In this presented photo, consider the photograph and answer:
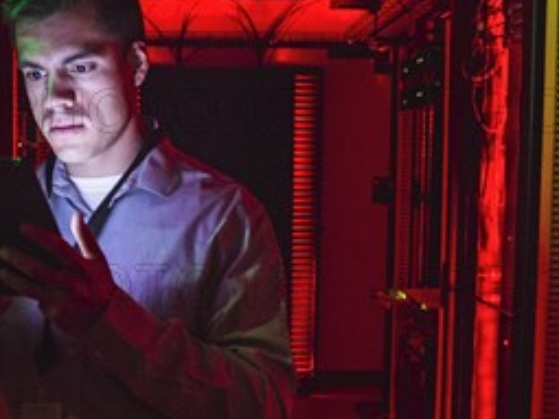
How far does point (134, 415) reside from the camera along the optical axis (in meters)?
1.20

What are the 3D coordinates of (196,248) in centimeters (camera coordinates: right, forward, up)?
(-13, 124, -6)

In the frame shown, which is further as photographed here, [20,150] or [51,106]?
[20,150]

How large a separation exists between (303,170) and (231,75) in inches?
34.4

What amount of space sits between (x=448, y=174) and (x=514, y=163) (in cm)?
50

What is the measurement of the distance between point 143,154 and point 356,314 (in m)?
5.18

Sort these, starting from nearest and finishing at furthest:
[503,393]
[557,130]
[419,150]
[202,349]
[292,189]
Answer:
[202,349], [557,130], [503,393], [419,150], [292,189]

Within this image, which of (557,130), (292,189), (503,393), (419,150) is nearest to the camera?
(557,130)

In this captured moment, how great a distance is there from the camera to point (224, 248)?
124 centimetres

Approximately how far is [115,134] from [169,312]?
0.95ft

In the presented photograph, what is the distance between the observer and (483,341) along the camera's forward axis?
2.92 m

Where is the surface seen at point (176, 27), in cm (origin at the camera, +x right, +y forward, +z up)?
(-79, 626, 139)

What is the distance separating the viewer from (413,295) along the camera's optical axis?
11.0 ft

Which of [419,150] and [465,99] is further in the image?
[419,150]

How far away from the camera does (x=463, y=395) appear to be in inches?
118

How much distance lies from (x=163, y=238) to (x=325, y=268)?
16.7 ft

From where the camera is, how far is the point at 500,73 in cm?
278

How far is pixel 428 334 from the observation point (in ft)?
11.4

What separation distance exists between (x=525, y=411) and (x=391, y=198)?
1.97 m

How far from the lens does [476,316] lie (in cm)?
293

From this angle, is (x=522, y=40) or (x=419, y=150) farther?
(x=419, y=150)

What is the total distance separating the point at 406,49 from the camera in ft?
13.2

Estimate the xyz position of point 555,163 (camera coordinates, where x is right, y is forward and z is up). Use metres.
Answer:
(0.74, 2.29, 0.12)
